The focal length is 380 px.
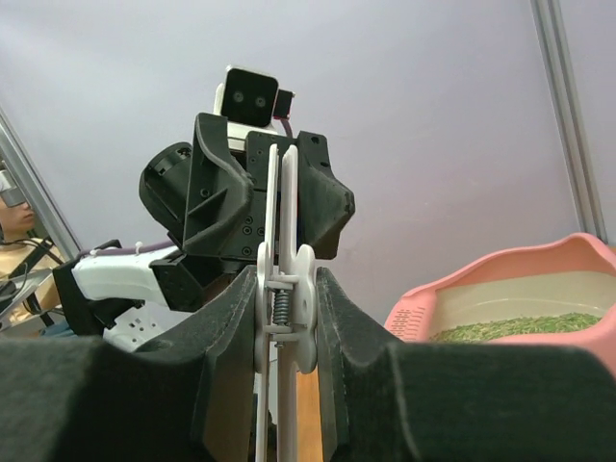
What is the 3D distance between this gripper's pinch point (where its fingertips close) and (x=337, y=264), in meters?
0.66

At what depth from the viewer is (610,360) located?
0.38 meters

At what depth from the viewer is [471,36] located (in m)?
0.71

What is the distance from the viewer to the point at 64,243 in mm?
763

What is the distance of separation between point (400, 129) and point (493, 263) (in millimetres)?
309

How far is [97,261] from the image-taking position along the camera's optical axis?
0.47m

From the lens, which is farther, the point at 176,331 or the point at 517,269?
the point at 517,269

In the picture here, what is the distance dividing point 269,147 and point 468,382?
0.25m

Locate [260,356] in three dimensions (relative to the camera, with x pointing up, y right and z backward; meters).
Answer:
(-0.040, -0.014, -0.118)

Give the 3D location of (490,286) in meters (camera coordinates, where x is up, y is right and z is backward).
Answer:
(-0.102, 0.325, -0.654)

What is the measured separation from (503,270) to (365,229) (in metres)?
0.27

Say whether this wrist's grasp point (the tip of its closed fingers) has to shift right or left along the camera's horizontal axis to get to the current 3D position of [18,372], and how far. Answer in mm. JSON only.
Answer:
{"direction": "left", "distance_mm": 19}

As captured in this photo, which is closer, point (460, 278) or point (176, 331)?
point (176, 331)

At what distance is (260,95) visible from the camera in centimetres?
29.3

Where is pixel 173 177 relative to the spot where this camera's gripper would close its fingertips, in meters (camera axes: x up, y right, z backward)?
(0.063, -0.107, -0.173)

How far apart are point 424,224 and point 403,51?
0.35 m

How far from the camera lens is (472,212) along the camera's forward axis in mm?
791

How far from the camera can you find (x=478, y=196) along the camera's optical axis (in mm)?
784

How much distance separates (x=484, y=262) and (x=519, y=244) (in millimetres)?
249

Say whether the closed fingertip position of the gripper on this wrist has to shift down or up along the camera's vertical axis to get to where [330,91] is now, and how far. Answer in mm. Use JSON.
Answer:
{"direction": "up", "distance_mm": 284}

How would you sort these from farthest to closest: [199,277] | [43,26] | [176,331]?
1. [43,26]
2. [199,277]
3. [176,331]

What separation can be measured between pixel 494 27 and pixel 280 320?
807mm

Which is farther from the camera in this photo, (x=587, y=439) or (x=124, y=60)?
(x=124, y=60)

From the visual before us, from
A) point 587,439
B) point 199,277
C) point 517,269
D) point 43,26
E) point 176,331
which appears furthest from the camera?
point 43,26

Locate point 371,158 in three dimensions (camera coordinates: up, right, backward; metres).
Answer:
(0.142, 0.133, -0.755)

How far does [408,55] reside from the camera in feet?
2.34

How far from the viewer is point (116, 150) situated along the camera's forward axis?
734 mm
